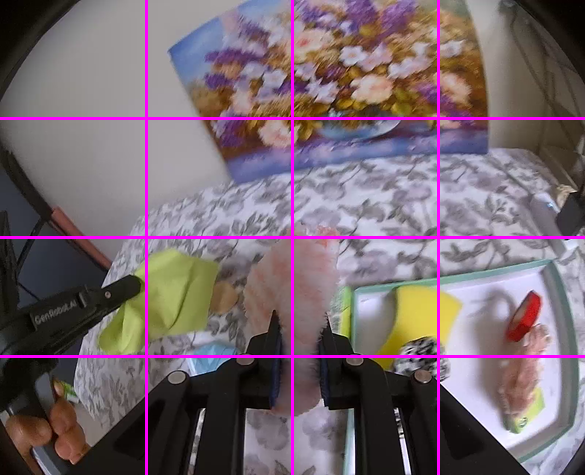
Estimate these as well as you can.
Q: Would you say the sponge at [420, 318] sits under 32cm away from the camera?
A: yes
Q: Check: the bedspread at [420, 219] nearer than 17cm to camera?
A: no
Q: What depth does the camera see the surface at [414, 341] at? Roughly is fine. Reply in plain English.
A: Approximately 14cm.
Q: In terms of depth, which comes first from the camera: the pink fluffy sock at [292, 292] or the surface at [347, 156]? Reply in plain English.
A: The pink fluffy sock at [292, 292] is the nearer one.
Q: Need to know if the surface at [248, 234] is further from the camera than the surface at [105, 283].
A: no
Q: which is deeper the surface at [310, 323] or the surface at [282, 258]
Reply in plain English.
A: The surface at [282, 258], by depth.
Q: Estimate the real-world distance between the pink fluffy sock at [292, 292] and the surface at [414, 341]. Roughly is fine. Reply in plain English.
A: About 11cm, straight-line.
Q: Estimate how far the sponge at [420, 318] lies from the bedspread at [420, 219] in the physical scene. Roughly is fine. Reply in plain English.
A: ~16cm
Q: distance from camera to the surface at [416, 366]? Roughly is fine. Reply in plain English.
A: It's 13cm away.
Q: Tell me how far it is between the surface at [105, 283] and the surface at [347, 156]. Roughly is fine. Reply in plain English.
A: Around 80cm.
